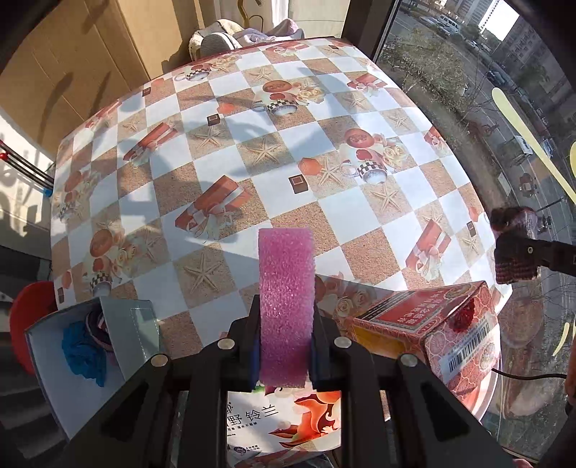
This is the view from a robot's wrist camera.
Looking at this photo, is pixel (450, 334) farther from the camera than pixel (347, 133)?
no
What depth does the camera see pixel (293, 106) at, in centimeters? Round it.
31 cm
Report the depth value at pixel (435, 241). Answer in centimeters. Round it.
27 cm
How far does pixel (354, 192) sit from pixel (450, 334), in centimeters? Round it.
22 cm
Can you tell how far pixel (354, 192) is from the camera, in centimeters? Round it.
28 cm
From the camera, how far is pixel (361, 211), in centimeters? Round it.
28 cm
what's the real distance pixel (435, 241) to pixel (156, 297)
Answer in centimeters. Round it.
39 cm
